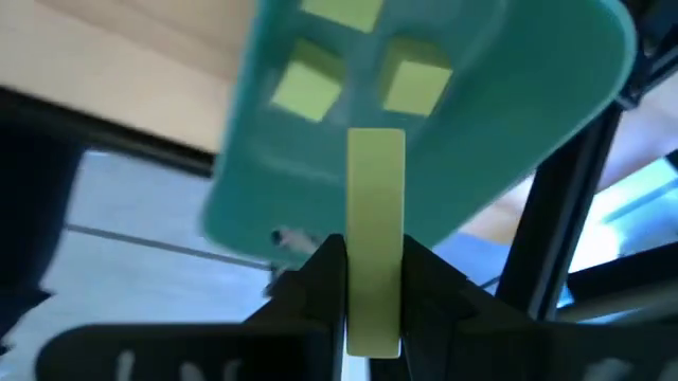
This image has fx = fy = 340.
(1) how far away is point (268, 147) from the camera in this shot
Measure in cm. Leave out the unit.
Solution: 27.8
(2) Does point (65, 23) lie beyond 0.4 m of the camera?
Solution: no
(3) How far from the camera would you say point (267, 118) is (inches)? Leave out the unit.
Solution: 10.0
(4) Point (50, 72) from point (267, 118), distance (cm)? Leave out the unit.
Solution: 13.8
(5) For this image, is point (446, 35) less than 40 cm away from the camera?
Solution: yes
